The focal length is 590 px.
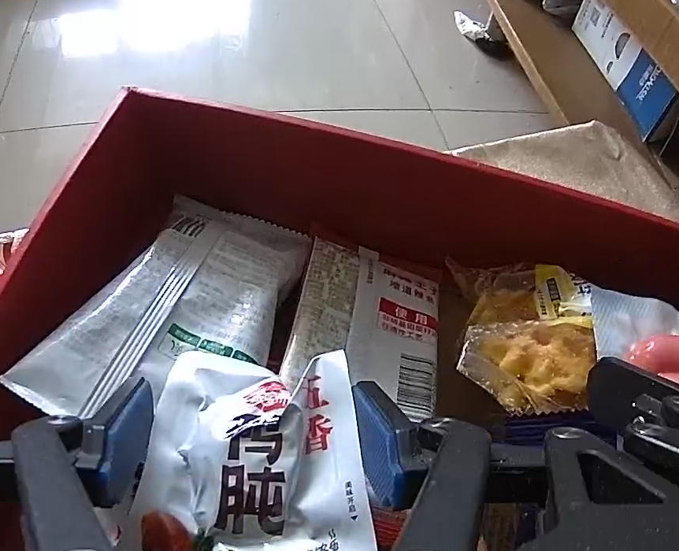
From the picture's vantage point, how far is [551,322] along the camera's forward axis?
0.184 meters

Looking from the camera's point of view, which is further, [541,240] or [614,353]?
[541,240]

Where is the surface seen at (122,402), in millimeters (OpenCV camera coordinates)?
(-46, 28, 119)

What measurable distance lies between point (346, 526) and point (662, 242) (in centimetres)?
16.9

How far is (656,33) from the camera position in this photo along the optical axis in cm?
46.3

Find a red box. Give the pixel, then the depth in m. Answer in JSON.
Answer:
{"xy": [374, 175], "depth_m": 0.220}

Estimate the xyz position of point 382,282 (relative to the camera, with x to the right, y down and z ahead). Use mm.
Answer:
(17, 3, 234)

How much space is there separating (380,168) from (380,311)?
0.174 ft

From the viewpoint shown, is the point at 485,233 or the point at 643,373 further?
the point at 485,233

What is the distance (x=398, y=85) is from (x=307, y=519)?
2.411 feet

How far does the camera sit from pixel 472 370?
171 millimetres

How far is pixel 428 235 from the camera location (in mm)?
237

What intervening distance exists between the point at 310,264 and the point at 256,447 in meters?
0.102

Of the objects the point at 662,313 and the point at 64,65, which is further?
the point at 64,65

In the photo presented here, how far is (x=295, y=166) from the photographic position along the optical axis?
224 millimetres

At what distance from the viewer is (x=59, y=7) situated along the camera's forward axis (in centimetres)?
80.5

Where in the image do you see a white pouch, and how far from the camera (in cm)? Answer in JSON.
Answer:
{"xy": [256, 466], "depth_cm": 13.5}

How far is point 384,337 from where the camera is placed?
212mm

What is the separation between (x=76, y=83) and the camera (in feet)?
2.302
